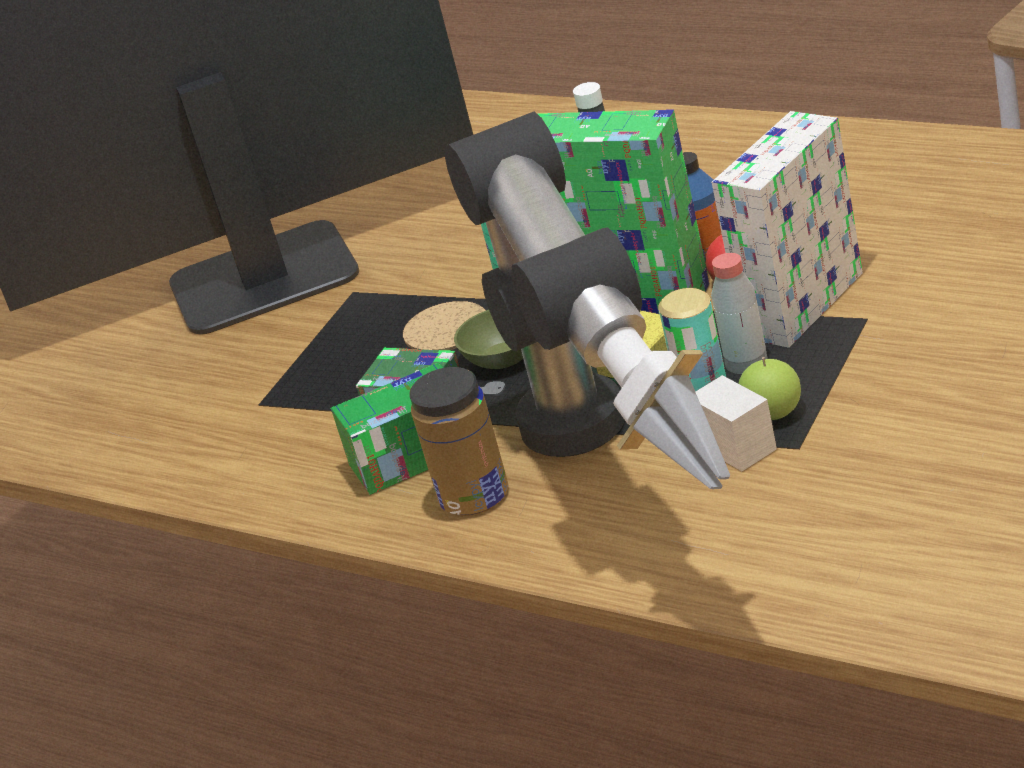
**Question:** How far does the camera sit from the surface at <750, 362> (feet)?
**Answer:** I'd estimate 7.6 ft.

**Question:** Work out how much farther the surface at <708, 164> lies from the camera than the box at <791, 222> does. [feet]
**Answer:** Roughly 1.4 ft farther from the camera.

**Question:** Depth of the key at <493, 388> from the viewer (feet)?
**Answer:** Looks like 7.9 ft.

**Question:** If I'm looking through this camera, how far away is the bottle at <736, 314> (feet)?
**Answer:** 7.5 ft, roughly.

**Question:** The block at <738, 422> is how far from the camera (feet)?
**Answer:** Depth: 7.1 ft.

